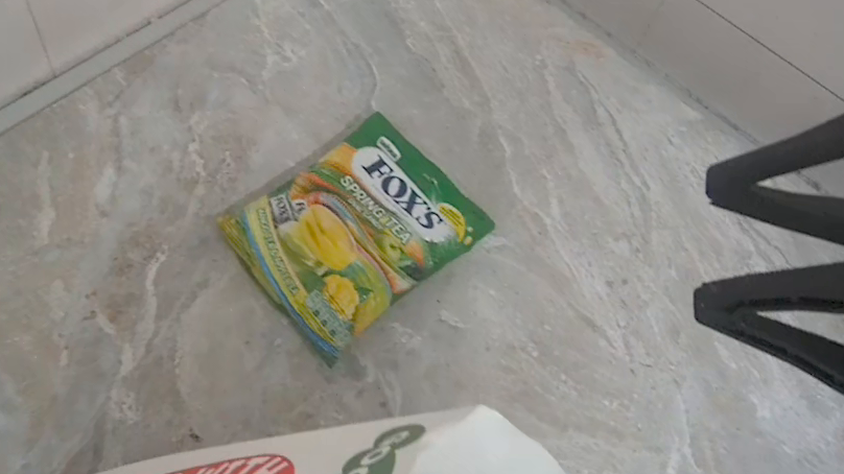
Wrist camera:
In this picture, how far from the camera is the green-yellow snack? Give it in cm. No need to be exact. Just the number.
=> 51
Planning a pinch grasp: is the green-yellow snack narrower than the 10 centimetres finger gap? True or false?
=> false
